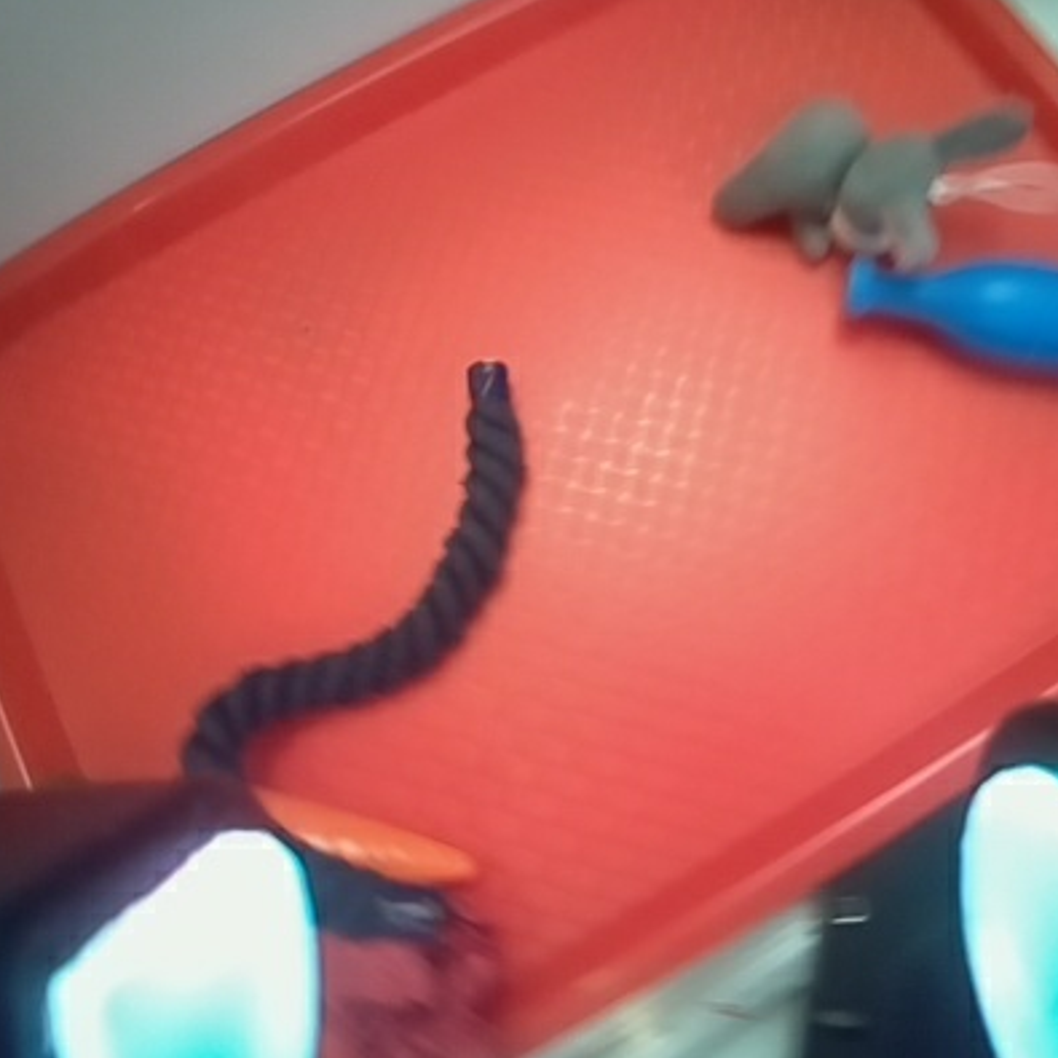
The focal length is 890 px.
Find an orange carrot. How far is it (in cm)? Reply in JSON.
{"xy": [370, 845], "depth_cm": 24.0}
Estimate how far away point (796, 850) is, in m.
0.236
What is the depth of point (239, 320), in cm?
29.3
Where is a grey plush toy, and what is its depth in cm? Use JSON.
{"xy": [866, 178], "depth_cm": 25.4}
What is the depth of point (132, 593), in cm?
27.6
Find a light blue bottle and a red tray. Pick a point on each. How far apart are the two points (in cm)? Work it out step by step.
Light blue bottle: at (1056, 322), depth ≈ 25.4 cm
Red tray: at (960, 598), depth ≈ 25.9 cm
Gap in the image plane ≈ 8.5 cm
Depth gap = 25.9 - 25.4 = 0.5 cm
Total distance = sqrt(gap in the image plane^2 + depth gap^2) = sqrt(8.5^2 + 0.5^2) = 8.5 cm
